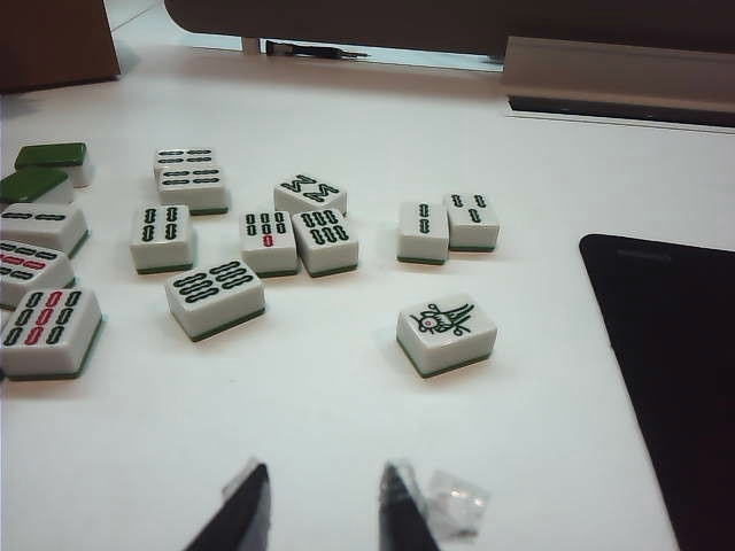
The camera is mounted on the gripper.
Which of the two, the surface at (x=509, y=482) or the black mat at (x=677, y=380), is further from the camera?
The black mat at (x=677, y=380).
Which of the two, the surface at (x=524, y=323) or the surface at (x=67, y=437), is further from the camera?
The surface at (x=524, y=323).
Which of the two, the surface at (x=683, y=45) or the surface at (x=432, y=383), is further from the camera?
The surface at (x=683, y=45).
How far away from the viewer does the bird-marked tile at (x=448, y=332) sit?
10.4 inches.
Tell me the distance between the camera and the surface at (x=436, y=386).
10.4 inches.
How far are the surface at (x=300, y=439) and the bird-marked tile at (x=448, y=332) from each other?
3.5 inches.
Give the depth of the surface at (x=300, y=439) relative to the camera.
9.2 inches.
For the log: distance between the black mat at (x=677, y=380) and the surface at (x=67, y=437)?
11.6 inches.
